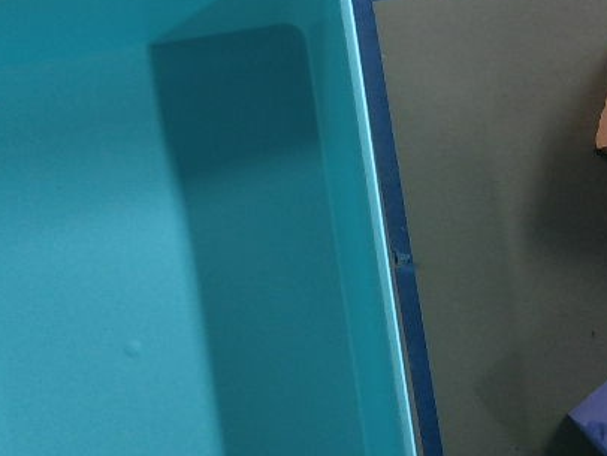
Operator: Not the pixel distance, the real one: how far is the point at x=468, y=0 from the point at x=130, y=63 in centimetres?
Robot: 17.1
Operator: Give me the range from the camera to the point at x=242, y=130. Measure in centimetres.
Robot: 35.0
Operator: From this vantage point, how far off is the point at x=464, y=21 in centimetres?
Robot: 35.3
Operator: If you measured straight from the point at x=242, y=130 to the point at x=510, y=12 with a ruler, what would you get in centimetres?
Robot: 14.5
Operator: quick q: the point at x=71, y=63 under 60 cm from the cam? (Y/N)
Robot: Y.
